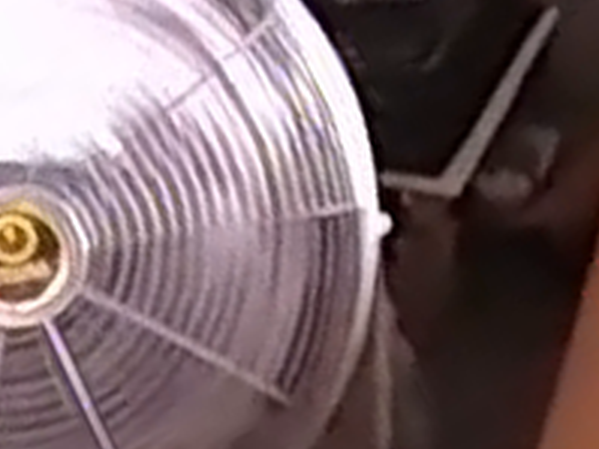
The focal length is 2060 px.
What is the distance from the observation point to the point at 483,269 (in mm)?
1653

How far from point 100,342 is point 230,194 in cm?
11.6

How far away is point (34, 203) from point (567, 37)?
0.94 m

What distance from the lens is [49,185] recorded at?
1187 millimetres

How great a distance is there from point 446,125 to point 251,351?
0.46m

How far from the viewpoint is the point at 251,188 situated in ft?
4.03

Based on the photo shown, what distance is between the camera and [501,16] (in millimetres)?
1806

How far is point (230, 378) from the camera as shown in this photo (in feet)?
4.08

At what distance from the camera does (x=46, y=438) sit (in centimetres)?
122.9

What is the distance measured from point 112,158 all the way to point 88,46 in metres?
0.09

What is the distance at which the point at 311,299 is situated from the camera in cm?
125.1

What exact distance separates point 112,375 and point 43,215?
116mm

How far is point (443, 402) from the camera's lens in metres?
1.54

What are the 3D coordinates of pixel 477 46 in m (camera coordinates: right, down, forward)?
(0.147, -0.148, 1.737)

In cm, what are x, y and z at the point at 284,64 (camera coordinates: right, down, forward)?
(-0.9, -9.3, 120.7)

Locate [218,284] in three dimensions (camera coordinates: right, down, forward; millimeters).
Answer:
(-48, 36, 1230)

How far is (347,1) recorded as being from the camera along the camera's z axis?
1597 millimetres
